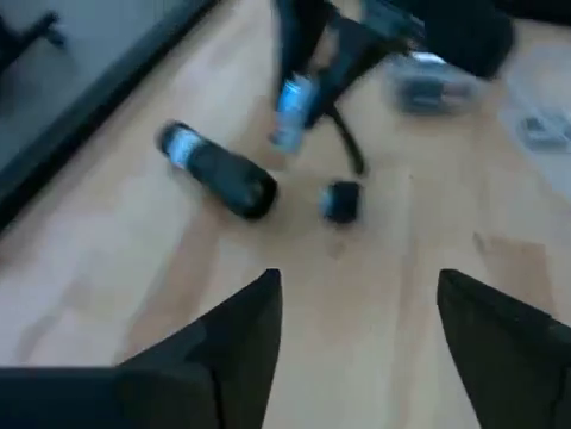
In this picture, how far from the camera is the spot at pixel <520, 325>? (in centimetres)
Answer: 6.7 centimetres
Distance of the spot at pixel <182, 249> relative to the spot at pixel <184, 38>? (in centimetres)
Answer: 26.3 centimetres
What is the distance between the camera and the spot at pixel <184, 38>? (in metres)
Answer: 0.408 metres
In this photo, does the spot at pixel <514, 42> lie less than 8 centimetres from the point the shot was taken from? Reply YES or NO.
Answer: NO
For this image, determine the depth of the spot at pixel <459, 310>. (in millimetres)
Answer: 88 millimetres
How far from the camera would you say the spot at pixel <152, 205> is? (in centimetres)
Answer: 26.8 centimetres
